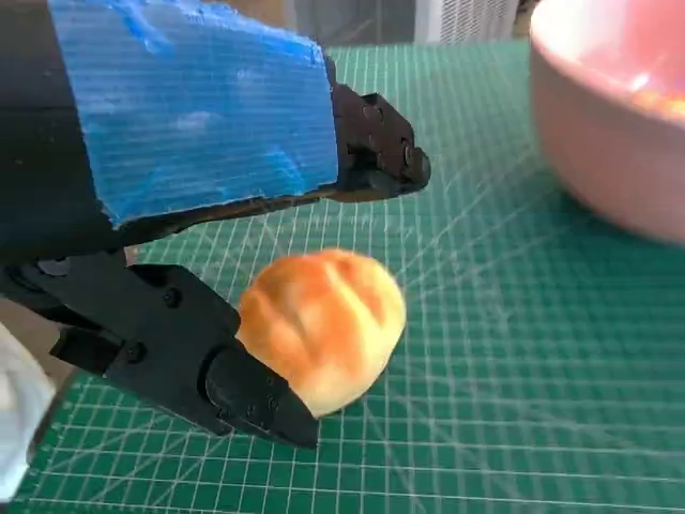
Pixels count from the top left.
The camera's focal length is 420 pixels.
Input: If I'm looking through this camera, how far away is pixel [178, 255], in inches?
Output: 9.8 inches
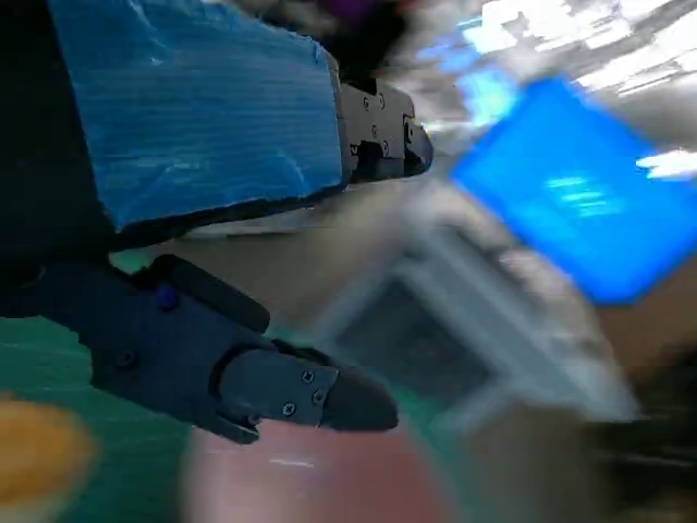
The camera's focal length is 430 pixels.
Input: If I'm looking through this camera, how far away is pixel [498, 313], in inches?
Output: 41.0 inches
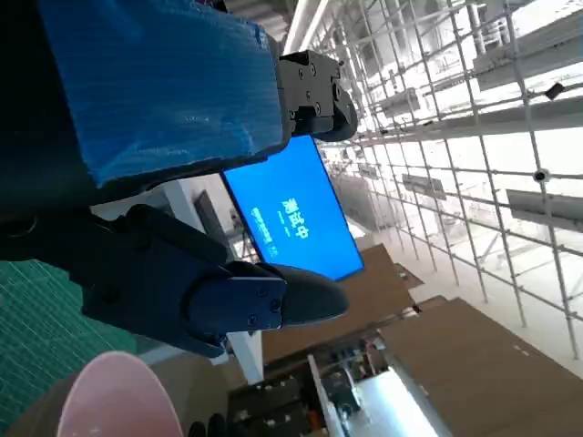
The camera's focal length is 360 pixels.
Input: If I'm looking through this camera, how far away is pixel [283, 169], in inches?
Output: 48.6 inches
